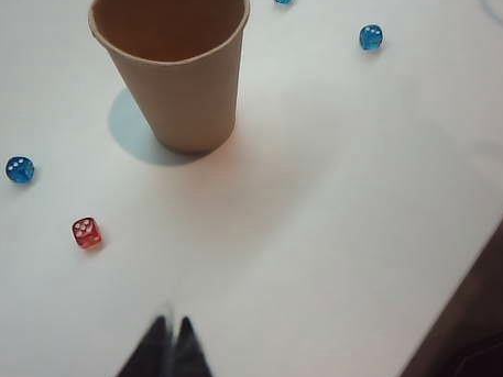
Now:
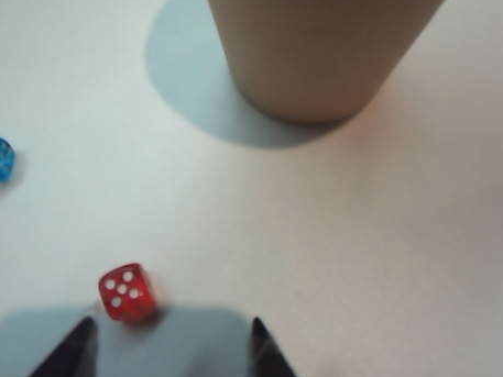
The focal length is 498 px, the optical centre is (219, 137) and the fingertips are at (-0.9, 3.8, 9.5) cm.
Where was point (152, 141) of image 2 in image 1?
[110, 163]
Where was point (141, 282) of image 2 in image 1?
[93, 225]
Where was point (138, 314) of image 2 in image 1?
[90, 241]
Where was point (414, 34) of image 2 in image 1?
[233, 98]
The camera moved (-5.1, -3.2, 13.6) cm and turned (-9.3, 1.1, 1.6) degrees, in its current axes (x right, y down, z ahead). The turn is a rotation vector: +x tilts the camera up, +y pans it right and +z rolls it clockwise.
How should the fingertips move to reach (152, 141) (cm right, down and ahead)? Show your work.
In image 1: (110, 163)
Lens distortion: small
With the camera's turn undone = (110, 163) rotated by (9.3, -1.1, -1.6) degrees = (99, 85)
Shift in y = 85 - 141 = -56 px
Pixels from centre = 85 - 137 = -52 px
Depth = (focal length * move down - pixels from centre * move ahead) / shift = (498 * (-3.2) - (-52) * 13.6) / (-56) = (-1593.6 - (-707.2)) / (-56) = -886.4 / (-56) = 15.8 cm
Right of the camera = (x - centre x) * depth / focal length = (152 - 219) * 15.8 / 498 = -2.1 cm
Down from the camera = (y - centre y) * depth / focal length = (141 - 137) * 15.8 / 498 = 0.1 cm
Offset = (right, down, depth) - fingertips = (-2.1, 0.1, 15.8) - (-0.9, 3.8, 9.5) = (-1.2, -3.7, 6.3) cm
If I closed now, would that point be between the fingertips? no
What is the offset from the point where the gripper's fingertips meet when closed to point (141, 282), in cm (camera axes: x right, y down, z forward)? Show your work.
In image 1: (93, 225)
Lens distortion: small
With the camera's turn undone = (93, 225) rotated by (9.3, -1.1, -1.6) degrees = (86, 147)
Shift in y = 147 - 282 = -135 px
Pixels from centre = 147 - 137 = 10 px
Depth = (focal length * move down - pixels from centre * move ahead) / shift = (498 * (-3.2) - 10 * 13.6) / (-135) = (-1593.6 - 136) / (-135) = -1729.6 / (-135) = 12.8 cm
Right of the camera = (x - centre x) * depth / focal length = (141 - 219) * 12.8 / 498 = -2.0 cm
Down from the camera = (y - centre y) * depth / focal length = (282 - 137) * 12.8 / 498 = 3.7 cm
Offset = (right, down, depth) - fingertips = (-2.0, 3.7, 12.8) - (-0.9, 3.8, 9.5) = (-1.1, -0.1, 3.3) cm
If I closed now, would that point be between the fingertips? no
